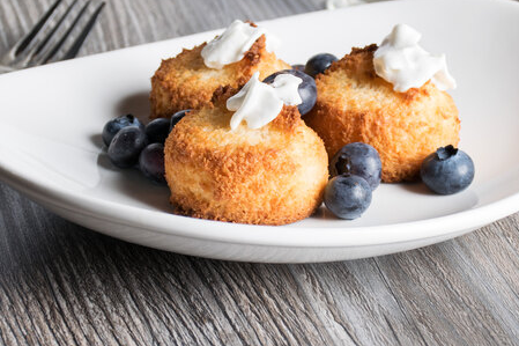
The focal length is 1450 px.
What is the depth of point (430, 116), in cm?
43.4
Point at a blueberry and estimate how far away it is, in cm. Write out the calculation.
Position in the image: (447, 170)
Edges: (420, 174), (474, 168)
Span in the image = √((474 - 420)² + (174 - 168)²) = 54 px
Real span ≈ 1.6 cm
Distance from the camera = focal length × real span / span in the image = 1450 × 1.6 / 54 = 43.0 cm
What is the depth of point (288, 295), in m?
0.408
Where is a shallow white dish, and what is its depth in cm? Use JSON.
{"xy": [492, 102], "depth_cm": 46.7}
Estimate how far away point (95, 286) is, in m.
0.410
